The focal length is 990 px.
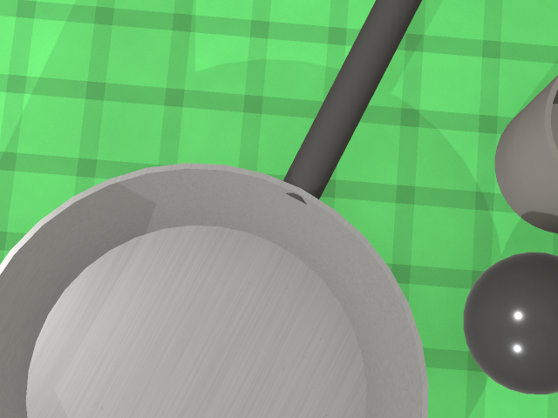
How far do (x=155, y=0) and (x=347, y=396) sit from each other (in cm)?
25.5

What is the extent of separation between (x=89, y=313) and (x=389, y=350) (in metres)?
0.166

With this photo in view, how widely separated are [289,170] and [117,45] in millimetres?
134

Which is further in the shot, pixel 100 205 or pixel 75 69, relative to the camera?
pixel 75 69

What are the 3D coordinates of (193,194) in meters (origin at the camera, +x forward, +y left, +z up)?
(0.536, 0.046, 0.008)

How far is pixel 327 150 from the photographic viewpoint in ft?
1.705

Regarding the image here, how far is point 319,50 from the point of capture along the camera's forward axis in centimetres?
58.0

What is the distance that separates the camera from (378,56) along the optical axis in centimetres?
51.9

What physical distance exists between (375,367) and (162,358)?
11.7cm

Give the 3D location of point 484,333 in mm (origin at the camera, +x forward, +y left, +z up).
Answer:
(499, -104, -63)

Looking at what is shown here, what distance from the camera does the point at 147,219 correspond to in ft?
1.791

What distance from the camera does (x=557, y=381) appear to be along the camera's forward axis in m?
0.494

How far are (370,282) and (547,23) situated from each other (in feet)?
0.643

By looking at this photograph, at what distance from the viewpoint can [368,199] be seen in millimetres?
566

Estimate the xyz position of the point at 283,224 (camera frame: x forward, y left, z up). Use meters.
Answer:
(0.541, -0.003, -0.008)

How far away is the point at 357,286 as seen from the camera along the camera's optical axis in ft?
1.753

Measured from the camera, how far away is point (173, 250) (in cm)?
55.4

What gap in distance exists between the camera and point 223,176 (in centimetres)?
52.4

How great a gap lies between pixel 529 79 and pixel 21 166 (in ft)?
0.981
